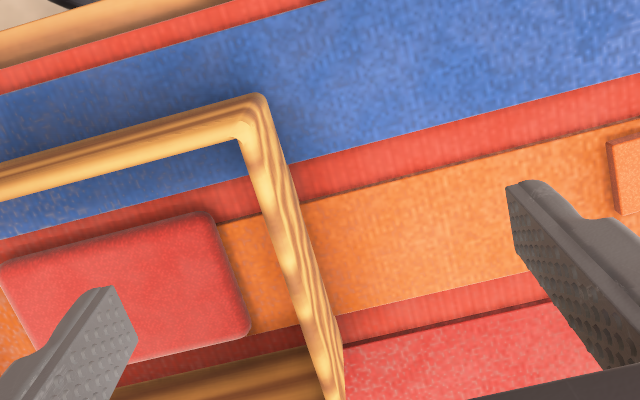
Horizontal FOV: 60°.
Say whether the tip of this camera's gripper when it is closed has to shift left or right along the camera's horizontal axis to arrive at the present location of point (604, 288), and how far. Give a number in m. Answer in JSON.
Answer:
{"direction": "right", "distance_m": 0.052}

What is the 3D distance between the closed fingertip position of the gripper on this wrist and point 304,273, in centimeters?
29.1

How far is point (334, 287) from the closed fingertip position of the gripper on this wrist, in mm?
393

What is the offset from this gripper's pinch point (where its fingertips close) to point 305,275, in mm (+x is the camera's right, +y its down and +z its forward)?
(-9, 42, 290)

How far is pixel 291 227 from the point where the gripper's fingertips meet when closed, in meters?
0.282

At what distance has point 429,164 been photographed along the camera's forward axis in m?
0.504

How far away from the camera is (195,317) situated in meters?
0.532

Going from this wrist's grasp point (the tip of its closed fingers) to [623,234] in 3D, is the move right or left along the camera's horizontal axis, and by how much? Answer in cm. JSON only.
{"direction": "right", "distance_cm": 6.2}

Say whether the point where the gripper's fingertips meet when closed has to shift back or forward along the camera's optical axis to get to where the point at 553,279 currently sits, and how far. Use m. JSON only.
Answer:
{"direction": "back", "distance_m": 0.033}

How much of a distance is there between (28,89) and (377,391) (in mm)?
447

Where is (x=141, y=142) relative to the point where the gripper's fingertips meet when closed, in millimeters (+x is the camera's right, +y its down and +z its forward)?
(-126, -60, 241)

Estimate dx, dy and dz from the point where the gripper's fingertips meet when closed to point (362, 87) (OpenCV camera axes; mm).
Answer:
(39, -115, 315)

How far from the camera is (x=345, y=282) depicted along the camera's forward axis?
1.772 feet

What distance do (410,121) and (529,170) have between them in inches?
4.67

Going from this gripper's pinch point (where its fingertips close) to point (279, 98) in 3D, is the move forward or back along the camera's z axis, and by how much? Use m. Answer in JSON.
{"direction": "forward", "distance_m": 0.319}

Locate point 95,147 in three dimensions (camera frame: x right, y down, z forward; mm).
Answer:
(-175, -41, 430)

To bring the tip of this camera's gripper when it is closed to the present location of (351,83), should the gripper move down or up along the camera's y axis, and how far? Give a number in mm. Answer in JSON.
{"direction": "up", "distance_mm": 118}

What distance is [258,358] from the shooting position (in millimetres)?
579

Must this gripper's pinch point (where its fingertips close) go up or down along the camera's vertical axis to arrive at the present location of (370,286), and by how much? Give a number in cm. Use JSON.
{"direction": "down", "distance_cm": 6.6}

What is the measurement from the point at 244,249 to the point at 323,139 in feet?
0.433
